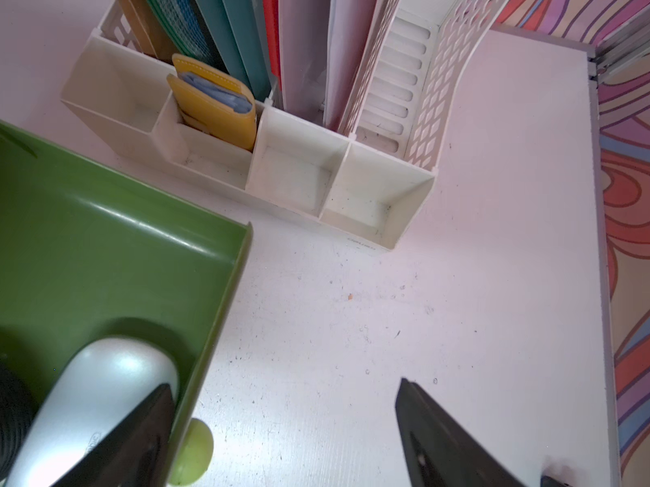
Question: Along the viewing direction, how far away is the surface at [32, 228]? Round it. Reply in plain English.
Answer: The surface at [32, 228] sits about 13 centimeters away.

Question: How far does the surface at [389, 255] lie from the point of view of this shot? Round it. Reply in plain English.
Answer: I'd say 34 centimeters.

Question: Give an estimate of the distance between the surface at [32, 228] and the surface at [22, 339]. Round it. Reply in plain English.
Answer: My estimate is 6 centimeters.

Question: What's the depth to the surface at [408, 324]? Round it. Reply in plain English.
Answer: Roughly 33 centimeters.

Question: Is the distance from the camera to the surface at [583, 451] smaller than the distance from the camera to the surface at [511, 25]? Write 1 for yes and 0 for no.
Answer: 1

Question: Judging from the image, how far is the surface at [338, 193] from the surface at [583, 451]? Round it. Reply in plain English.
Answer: Close to 40 centimeters.

